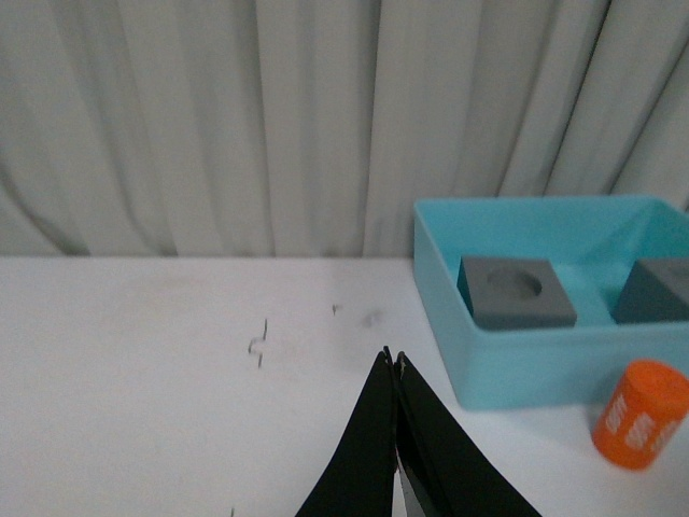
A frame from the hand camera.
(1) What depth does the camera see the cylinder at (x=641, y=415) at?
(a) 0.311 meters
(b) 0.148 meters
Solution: a
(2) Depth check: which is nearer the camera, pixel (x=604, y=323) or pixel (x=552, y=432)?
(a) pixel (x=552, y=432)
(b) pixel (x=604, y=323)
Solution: a
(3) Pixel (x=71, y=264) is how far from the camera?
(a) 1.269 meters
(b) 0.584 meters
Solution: b
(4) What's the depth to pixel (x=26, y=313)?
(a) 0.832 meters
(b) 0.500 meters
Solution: b
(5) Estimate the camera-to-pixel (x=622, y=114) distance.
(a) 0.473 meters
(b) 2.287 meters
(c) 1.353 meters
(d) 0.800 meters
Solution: a
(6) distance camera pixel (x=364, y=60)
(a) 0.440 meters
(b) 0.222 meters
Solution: a
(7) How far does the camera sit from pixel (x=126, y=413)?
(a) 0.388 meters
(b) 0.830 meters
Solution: a
